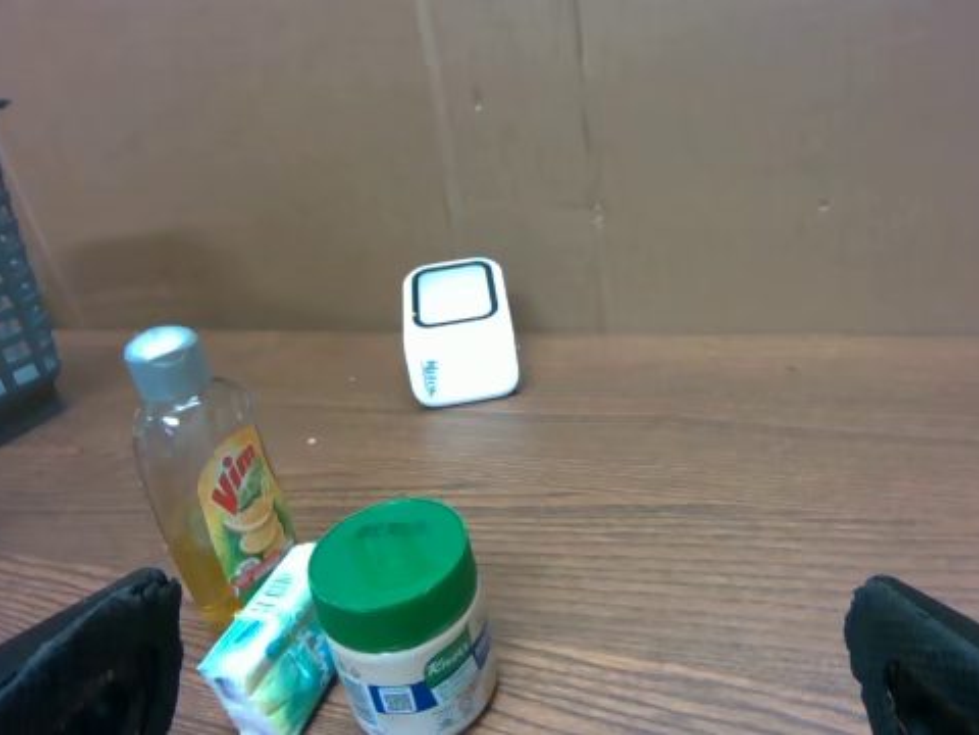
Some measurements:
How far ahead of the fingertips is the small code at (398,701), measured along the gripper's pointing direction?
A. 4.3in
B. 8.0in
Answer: A
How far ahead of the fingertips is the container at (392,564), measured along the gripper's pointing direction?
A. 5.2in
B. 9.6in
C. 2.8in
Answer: A
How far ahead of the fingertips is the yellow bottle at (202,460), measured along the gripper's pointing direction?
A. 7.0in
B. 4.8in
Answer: A
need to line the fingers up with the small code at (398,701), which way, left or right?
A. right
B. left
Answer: B
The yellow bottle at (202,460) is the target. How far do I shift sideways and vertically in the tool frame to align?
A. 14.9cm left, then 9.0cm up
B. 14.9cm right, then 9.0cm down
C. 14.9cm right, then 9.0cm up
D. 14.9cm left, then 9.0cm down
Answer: D
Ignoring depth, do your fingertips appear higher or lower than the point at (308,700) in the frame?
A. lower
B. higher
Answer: B
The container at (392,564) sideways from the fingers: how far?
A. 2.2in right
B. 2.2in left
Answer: B
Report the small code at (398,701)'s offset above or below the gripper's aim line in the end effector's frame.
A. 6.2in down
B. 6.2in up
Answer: A
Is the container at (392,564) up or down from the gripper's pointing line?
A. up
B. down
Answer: B
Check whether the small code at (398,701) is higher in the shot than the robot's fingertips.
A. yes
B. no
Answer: B
